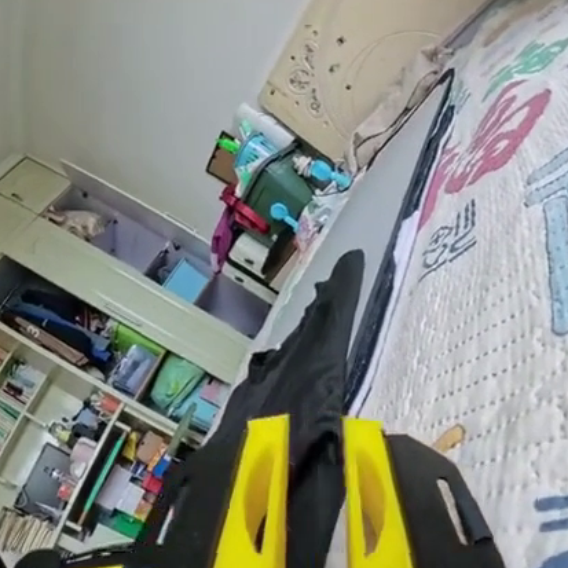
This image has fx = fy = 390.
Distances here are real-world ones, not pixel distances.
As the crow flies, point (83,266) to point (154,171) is 1.01 m.
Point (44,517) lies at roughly 2.33 m from the camera.
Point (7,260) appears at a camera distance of 2.76 m.
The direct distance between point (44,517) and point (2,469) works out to 0.58 m.
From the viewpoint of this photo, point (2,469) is 2.50 m away.
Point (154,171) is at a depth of 3.35 m.
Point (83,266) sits 2.90 m from the camera.
